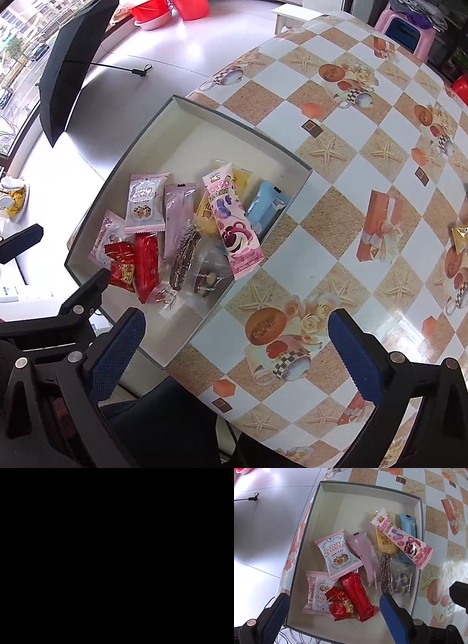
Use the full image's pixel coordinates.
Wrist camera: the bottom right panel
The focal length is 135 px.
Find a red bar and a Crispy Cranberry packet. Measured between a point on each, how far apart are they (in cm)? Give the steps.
Red bar: at (356, 596), depth: about 21.3 cm
Crispy Cranberry packet: at (337, 554), depth: about 22.4 cm
Offset across the image: about 7.5 cm
Depth offset = 22.4 - 21.3 = 1.1 cm
Distance = sqrt(offset across the image^2 + depth offset^2) = sqrt(7.5^2 + 1.1^2) = 7.6 cm
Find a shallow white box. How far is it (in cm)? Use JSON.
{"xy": [355, 505], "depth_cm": 25.9}
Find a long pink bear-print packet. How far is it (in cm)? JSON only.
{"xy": [401, 539], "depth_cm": 19.4}
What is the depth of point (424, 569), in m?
0.22
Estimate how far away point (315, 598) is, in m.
0.22
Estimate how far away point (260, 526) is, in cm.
101.0
